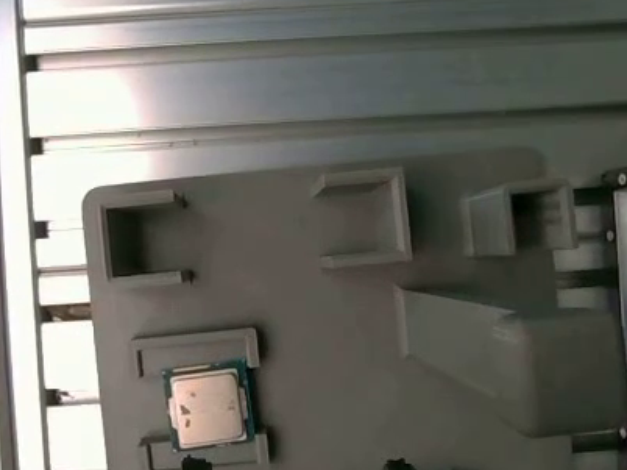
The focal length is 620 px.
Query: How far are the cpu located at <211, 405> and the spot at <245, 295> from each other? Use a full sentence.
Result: As the crow flies, the cpu located at <211, 405> to the spot at <245, 295> is 5.2 cm.
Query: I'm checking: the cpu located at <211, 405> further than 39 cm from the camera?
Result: no
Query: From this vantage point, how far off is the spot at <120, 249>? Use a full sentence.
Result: The distance from the camera to the spot at <120, 249> is 25.8 cm.
